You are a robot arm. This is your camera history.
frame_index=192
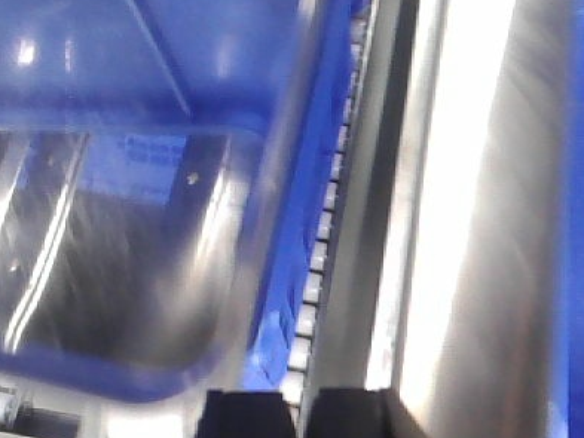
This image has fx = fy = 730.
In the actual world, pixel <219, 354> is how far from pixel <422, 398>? 66 mm
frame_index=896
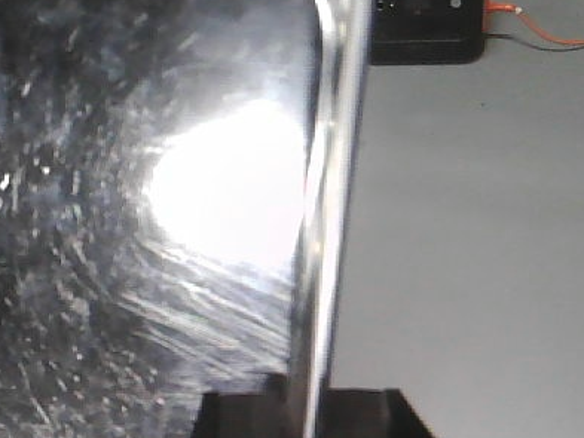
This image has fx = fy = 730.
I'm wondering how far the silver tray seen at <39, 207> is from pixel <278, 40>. 67 mm
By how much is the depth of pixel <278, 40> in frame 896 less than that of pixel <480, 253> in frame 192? 47 mm
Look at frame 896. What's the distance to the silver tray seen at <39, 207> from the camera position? 169 mm
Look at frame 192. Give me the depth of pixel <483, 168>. 218 mm
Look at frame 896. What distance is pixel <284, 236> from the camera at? 161 mm
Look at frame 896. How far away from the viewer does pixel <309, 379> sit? 119 mm
